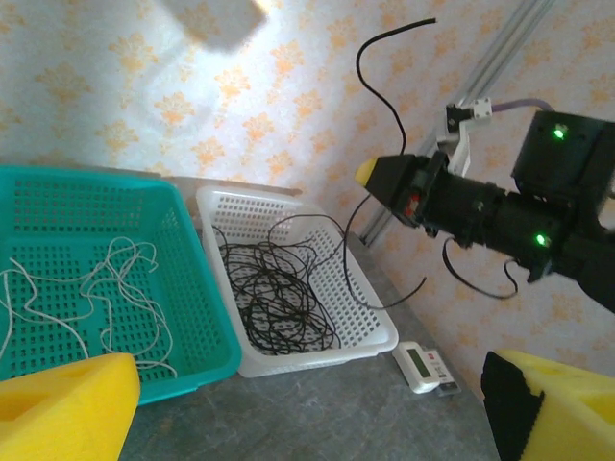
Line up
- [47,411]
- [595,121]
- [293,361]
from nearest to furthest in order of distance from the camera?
[47,411] < [595,121] < [293,361]

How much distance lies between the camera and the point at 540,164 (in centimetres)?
30.2

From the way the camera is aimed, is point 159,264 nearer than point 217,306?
No

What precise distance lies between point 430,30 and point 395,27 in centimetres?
7.8

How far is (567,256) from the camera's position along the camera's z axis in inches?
11.19

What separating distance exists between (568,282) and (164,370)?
664mm

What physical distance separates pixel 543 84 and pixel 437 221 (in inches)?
20.59

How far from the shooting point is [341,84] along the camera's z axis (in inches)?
25.81

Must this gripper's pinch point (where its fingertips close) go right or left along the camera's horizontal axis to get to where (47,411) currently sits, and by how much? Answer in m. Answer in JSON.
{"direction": "left", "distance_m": 0.046}

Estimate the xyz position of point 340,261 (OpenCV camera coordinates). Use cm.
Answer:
(6.9, 5.5, 69.2)

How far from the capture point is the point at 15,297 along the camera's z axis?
466 millimetres

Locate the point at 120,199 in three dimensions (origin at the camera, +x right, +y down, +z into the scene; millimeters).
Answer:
(-282, -50, 583)

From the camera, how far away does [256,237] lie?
74.8cm

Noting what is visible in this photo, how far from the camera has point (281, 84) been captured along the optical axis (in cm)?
60.7

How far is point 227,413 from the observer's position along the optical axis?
0.48 m

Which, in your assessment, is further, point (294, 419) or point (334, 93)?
point (334, 93)

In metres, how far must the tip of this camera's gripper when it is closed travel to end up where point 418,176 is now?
0.28

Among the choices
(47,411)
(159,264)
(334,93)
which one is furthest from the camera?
(334,93)

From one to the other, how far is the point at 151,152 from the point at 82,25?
0.19m

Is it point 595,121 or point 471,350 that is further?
point 471,350

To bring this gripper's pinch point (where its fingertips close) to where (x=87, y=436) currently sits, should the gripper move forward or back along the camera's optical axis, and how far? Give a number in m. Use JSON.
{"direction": "back", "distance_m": 0.018}

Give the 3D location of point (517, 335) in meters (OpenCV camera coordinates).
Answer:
(0.407, 0.198, 0.712)

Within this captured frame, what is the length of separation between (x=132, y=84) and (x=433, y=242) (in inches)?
26.67

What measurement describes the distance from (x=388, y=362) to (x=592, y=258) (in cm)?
46.3

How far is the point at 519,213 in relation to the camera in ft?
1.04

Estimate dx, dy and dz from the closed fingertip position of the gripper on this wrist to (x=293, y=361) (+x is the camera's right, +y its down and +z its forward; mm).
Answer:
(-12, 124, 365)

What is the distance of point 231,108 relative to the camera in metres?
0.60
